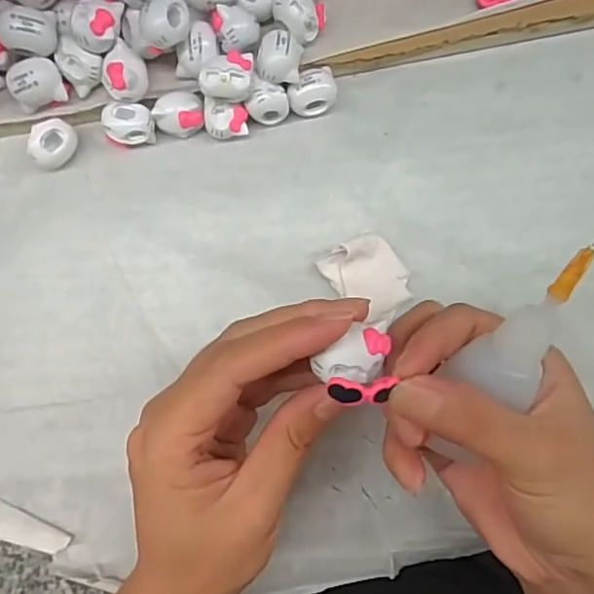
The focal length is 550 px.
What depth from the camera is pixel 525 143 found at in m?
0.286

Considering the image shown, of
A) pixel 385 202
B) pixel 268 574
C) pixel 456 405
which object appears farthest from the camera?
pixel 385 202

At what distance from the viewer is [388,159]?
28.4 centimetres

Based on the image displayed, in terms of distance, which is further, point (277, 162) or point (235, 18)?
point (277, 162)

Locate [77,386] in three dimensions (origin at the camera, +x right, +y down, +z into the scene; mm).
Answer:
(-105, 43, 264)

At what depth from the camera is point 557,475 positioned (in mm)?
174

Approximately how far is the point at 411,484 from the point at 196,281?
14.0 centimetres

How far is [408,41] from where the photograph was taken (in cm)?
28.3

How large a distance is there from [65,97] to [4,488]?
187 millimetres

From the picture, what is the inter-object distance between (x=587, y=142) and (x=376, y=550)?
0.230 metres

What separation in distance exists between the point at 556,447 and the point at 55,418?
215 mm

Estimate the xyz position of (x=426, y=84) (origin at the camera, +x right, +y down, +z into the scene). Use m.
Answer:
(0.068, -0.111, 0.289)

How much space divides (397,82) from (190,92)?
108 mm

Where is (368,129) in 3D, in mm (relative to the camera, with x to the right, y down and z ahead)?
(37, -88, 288)

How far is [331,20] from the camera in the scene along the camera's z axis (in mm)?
282

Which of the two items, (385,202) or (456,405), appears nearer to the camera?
(456,405)

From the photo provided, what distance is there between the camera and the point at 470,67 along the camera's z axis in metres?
0.293

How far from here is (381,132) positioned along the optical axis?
28.8cm

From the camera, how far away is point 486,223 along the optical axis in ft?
0.904

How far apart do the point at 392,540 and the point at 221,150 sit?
0.680 ft

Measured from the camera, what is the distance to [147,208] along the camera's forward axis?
27.8 centimetres

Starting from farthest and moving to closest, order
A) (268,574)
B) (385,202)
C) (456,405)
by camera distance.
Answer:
(385,202) > (268,574) > (456,405)

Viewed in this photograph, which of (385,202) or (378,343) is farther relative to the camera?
(385,202)
